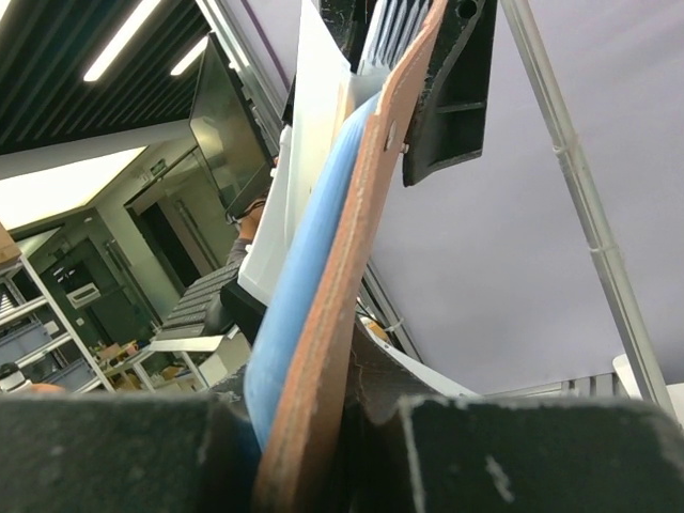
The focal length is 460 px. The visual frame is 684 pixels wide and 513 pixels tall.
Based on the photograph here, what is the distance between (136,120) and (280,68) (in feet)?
13.293

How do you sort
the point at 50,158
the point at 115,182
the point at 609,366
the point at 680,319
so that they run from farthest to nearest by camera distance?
the point at 115,182 → the point at 50,158 → the point at 609,366 → the point at 680,319

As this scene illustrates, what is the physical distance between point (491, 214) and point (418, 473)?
0.674 m

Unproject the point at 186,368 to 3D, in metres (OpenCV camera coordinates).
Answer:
(-1.531, 1.098, 4.483)

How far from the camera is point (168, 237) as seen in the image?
477.0 centimetres

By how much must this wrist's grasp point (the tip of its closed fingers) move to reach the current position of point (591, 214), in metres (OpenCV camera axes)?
(0.234, -0.056, 0.279)

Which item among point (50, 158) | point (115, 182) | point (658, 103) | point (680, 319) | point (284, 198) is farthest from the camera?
point (115, 182)

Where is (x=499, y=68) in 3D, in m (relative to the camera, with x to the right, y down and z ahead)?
(0.199, -0.237, 0.589)

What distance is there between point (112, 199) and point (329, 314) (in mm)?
5193

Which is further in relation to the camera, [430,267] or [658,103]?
[430,267]

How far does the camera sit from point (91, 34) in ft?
9.243

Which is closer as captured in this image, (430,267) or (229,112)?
(229,112)

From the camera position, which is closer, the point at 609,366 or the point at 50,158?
the point at 609,366

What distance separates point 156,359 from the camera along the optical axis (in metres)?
4.410

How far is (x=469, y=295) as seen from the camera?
2.406ft

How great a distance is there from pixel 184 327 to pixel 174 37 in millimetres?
3327

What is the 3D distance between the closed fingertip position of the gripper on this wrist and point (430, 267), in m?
0.615

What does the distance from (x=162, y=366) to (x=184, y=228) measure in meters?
1.417

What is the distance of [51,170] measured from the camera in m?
3.845

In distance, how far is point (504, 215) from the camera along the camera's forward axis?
0.659 metres

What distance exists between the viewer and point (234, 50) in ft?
2.329

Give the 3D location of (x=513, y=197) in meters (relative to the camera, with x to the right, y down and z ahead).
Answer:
(0.236, -0.082, 0.644)

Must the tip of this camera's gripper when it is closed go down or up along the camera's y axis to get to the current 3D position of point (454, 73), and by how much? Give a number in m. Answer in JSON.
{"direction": "up", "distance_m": 0.099}

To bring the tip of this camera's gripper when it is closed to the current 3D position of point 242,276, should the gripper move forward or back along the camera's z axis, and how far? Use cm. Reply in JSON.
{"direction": "forward", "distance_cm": 30.3}

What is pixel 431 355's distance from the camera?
0.813 m

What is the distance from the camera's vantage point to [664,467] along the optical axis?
0.107ft
